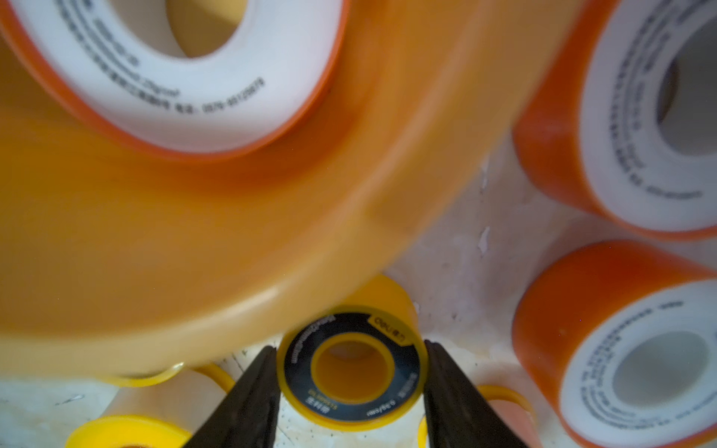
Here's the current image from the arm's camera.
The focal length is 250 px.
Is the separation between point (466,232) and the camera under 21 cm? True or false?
True
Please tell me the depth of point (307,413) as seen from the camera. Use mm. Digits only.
92
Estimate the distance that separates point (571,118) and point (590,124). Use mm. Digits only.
4
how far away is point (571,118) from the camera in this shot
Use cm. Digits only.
6.1
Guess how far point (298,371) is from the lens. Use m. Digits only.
0.087
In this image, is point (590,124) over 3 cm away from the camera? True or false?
True
